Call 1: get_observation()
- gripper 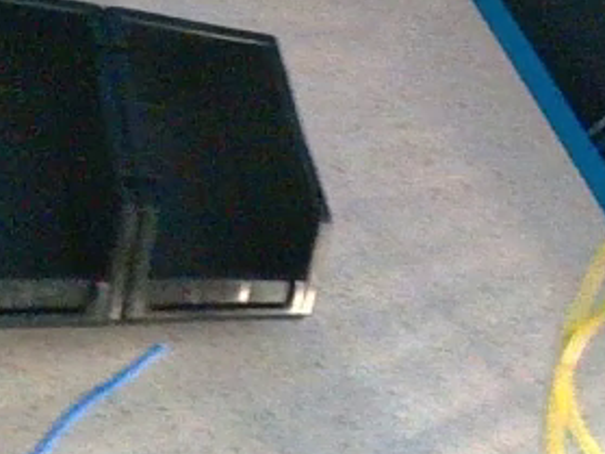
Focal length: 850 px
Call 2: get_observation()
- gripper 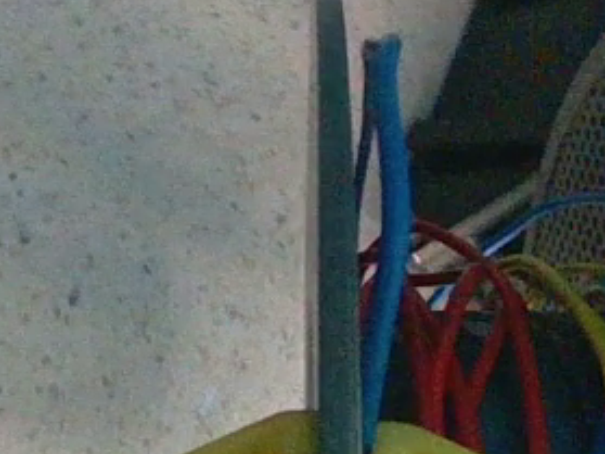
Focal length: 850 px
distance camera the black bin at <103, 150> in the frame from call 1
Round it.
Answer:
about 44cm
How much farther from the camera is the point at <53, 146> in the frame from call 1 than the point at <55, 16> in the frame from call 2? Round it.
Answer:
25cm
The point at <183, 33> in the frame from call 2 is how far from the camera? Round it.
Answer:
about 28cm
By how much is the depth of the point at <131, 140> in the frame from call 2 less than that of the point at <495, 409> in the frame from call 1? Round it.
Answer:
33cm
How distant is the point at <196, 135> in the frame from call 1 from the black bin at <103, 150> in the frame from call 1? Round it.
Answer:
about 12cm
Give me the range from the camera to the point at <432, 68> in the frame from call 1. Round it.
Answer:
about 78cm
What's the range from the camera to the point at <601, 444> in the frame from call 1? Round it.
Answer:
about 64cm
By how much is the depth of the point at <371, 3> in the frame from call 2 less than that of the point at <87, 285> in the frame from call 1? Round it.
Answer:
9cm
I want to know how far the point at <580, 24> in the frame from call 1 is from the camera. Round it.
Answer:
about 86cm
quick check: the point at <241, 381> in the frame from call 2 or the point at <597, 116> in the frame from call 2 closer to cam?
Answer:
the point at <597, 116> in the frame from call 2
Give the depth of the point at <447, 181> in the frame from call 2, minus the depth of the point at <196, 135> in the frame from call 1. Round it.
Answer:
-22cm
